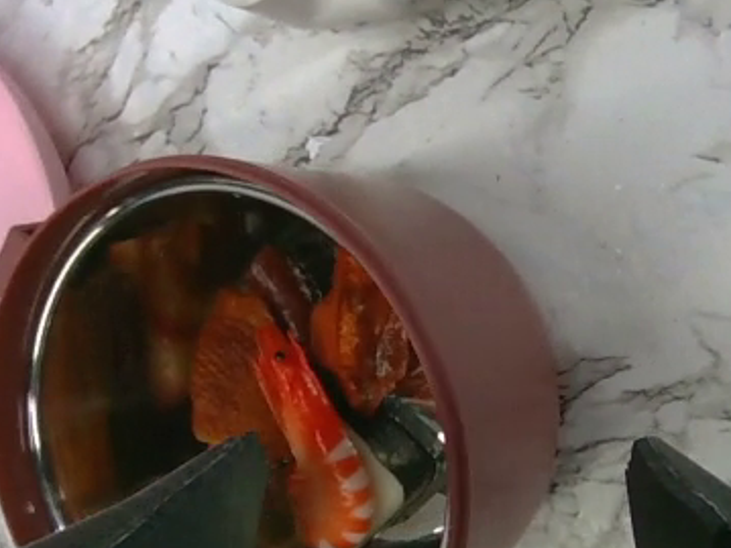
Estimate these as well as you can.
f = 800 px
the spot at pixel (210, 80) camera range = 12.1 in
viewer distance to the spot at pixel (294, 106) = 11.5 in
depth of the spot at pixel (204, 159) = 7.5 in
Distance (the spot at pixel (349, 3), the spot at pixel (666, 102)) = 3.9 in
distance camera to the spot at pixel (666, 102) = 8.9 in
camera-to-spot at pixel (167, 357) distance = 10.6 in
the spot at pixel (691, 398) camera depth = 9.0 in
